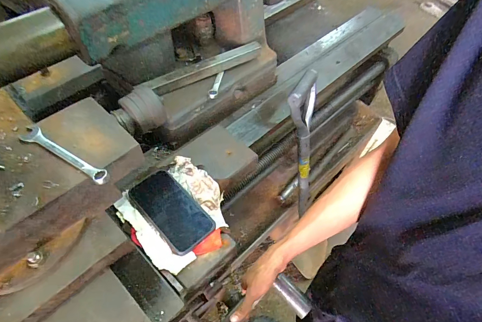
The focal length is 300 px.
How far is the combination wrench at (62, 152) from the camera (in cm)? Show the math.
Edges: (25, 131), (107, 178)
Real size across the view ≈ 12.9 cm
Size in pixels = √((107 - 25)² + (178 - 131)²) = 95 px
Distance from the camera = focal length · real size / size in pixels = 300 · 12.9 / 95 = 40.7 cm
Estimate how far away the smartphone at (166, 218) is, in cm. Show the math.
Edges: (142, 180), (200, 243)
Real size across the view ≈ 15.1 cm
Size in pixels = √((200 - 142)² + (243 - 180)²) = 86 px
Distance from the camera = focal length · real size / size in pixels = 300 · 15.1 / 86 = 52.7 cm
